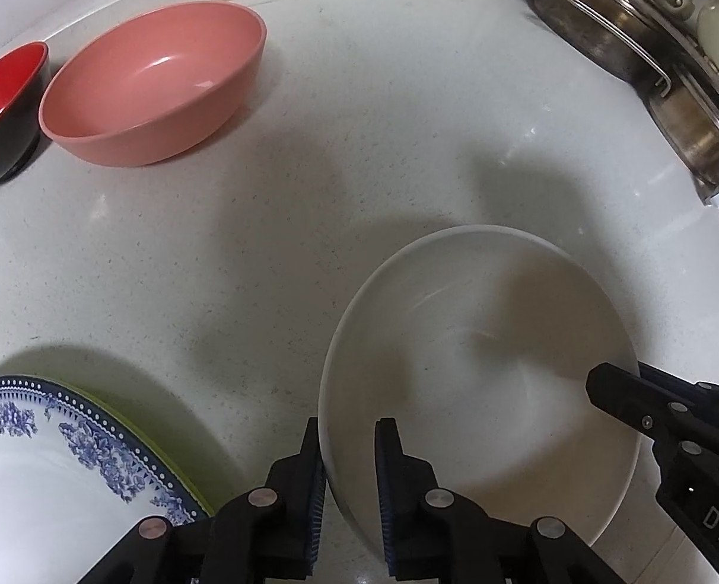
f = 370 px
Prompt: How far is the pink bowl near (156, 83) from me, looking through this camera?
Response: 17.4 centimetres.

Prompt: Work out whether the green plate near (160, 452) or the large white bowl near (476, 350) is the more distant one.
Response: The large white bowl.

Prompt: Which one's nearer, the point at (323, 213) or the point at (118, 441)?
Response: The point at (118, 441).

